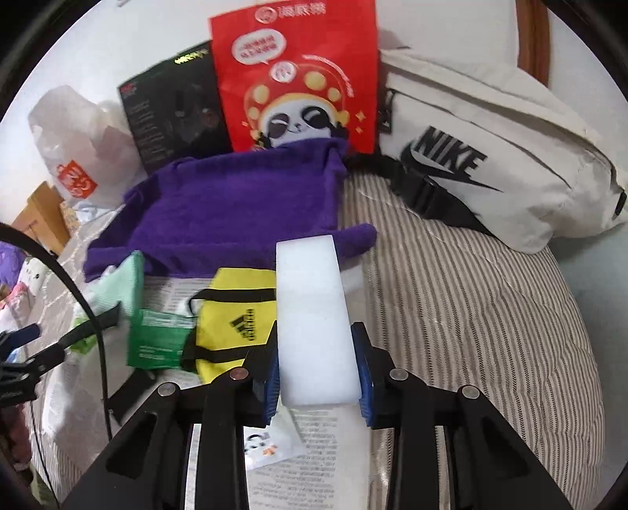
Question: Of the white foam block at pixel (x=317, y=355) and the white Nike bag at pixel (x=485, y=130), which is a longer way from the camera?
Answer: The white Nike bag

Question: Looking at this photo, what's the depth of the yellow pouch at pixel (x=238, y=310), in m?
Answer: 0.170 metres

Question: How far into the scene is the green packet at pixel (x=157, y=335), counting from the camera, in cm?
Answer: 16.8 centimetres

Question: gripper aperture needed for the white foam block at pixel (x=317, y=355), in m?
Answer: 0.030 metres

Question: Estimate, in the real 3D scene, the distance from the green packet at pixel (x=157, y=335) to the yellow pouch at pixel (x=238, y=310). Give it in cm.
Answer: 8.3 centimetres

